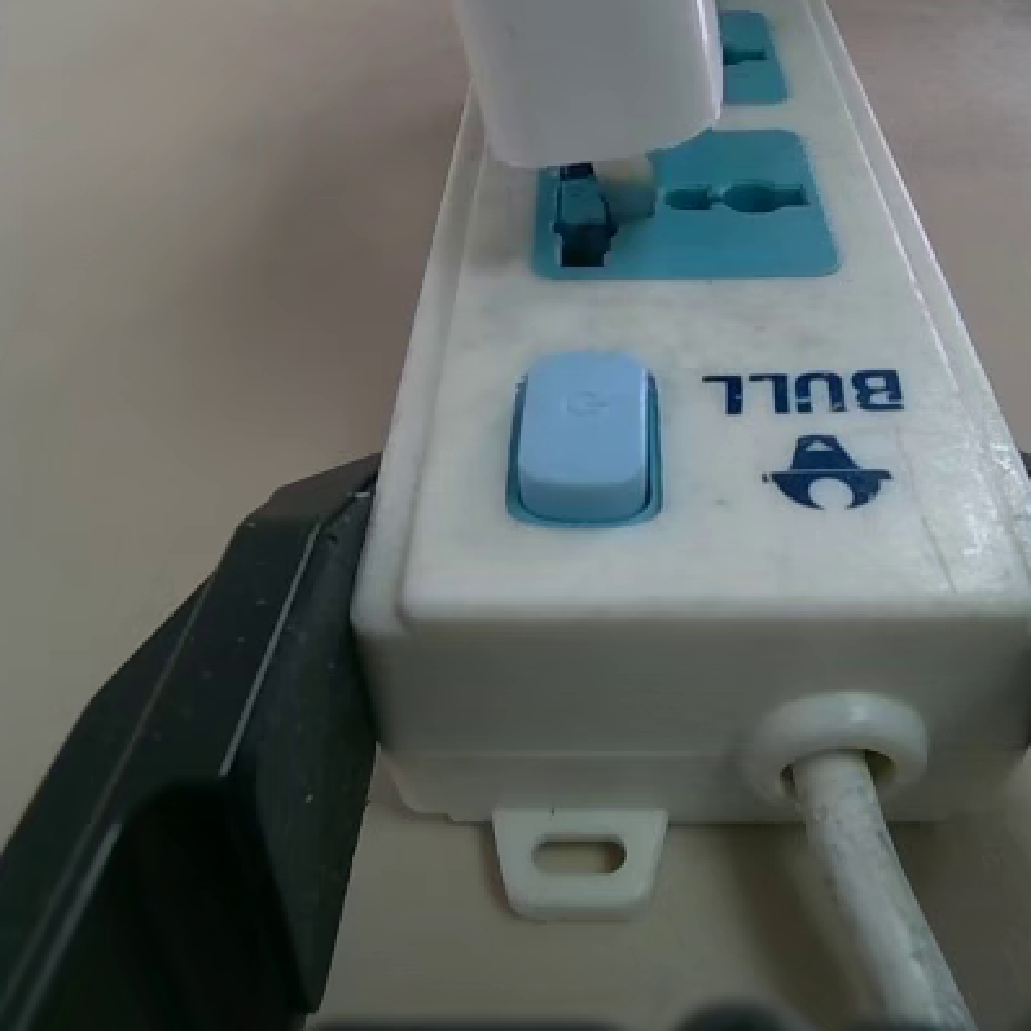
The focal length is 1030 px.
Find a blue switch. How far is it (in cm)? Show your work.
Pixel: (584, 428)
Edges: (516, 439), (654, 439)
Size in the image = 654 - 516 = 138 px
Actual size ≈ 1.2 cm
Distance = focal length × actual size / size in the image = 1030 × 1.2 / 138 = 9.0 cm
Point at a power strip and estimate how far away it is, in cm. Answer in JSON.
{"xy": [724, 558], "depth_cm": 8.1}
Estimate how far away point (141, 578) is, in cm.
12.3
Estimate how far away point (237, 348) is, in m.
0.155
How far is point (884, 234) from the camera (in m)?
0.116
